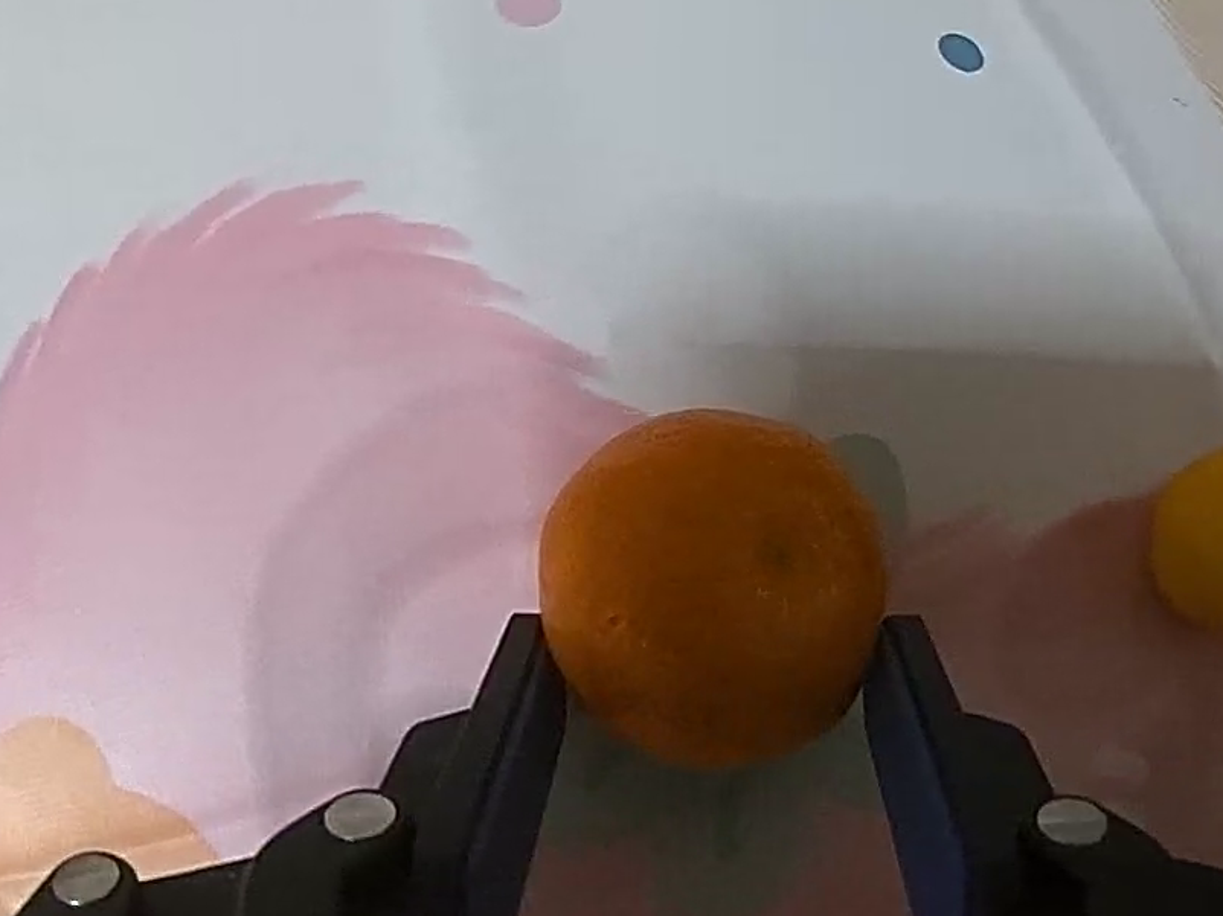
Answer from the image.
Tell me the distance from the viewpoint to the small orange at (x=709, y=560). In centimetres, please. 10.3 cm.
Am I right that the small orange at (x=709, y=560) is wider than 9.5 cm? No.
